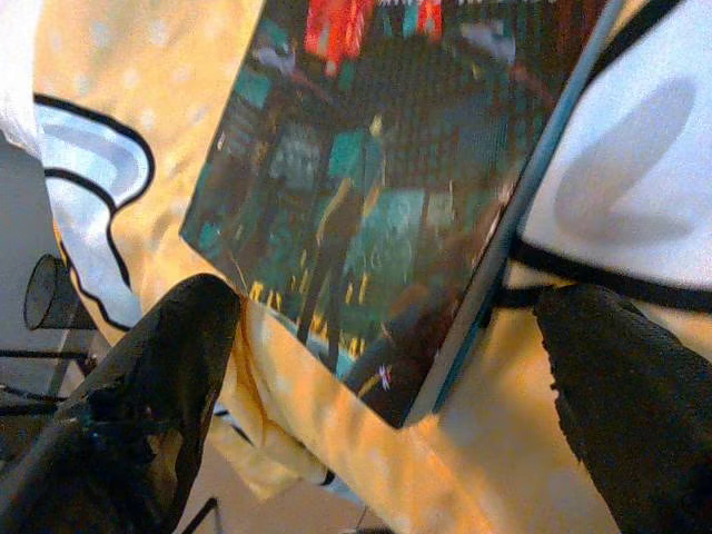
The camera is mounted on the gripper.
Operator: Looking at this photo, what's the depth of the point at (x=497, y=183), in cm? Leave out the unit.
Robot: 10.6
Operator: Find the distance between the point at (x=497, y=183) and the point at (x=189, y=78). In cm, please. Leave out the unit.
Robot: 16.3
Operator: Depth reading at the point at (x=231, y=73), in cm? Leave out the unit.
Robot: 19.0
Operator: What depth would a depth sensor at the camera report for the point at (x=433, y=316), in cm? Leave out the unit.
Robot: 11.6
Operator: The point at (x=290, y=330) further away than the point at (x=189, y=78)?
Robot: No
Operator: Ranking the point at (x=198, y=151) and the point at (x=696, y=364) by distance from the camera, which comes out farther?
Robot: point at (x=198, y=151)
